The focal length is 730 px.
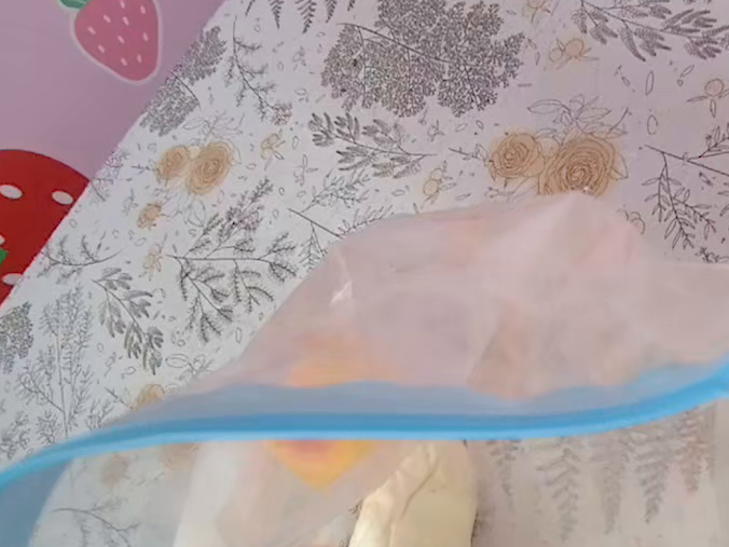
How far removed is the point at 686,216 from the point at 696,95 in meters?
0.064

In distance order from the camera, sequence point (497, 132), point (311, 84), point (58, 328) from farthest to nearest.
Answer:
point (58, 328)
point (311, 84)
point (497, 132)

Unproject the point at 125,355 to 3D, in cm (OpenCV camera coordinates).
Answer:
(-14.5, 5.3, 52.1)

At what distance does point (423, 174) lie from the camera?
1.418ft

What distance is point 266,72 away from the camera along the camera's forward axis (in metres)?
0.565

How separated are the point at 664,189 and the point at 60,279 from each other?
0.447 m

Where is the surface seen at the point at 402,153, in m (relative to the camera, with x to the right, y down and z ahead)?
(0.027, -0.065, 0.451)

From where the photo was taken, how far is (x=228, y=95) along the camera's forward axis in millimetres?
581

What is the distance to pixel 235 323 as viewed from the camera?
0.473 m

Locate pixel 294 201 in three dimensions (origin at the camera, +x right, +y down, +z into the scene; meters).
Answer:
(-0.037, -0.040, 0.489)

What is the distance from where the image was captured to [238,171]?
0.535 meters

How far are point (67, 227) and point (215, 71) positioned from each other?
156 millimetres

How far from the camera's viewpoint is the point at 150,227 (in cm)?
56.7

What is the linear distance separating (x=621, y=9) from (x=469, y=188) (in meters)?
0.124

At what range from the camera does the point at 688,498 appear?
0.263 metres

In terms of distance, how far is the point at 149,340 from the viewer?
1.686 feet

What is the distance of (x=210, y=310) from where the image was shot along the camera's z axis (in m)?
0.491

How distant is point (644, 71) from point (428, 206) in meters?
0.135

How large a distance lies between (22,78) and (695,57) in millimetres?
510

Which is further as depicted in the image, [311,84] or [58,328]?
[58,328]

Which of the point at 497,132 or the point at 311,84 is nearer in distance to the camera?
the point at 497,132

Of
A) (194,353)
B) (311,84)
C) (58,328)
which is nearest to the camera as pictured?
(194,353)
